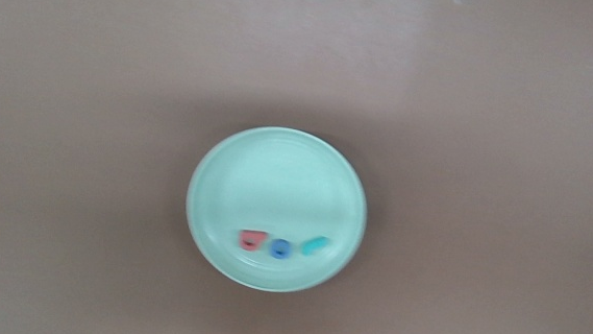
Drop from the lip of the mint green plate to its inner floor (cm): 2.2 centimetres
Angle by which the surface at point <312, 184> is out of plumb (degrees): 87 deg
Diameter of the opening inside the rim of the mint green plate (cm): 19.1 centimetres
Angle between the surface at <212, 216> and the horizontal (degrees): 22 deg
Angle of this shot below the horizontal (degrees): 75 deg
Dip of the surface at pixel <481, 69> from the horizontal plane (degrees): 0 deg
